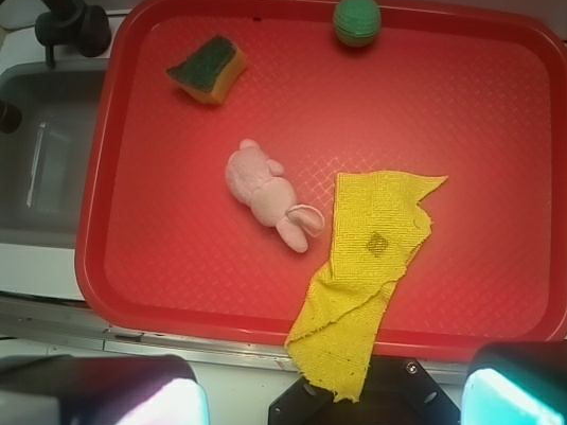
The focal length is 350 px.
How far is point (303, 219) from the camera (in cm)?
27.9
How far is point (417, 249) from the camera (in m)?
0.297
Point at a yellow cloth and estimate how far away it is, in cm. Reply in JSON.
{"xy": [366, 264], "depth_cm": 29.2}
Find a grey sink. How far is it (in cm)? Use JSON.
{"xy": [42, 159], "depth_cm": 32.0}
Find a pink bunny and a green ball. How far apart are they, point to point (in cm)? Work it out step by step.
Pink bunny: pixel (266, 191), depth: about 27.5 cm
Green ball: pixel (357, 18), depth: about 29.1 cm
Gap across the image: about 17.0 cm
Depth gap = 29.1 - 27.5 = 1.6 cm
Total distance = sqrt(gap across the image^2 + depth gap^2) = sqrt(17.0^2 + 1.6^2) = 17.1 cm
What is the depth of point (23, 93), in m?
0.326
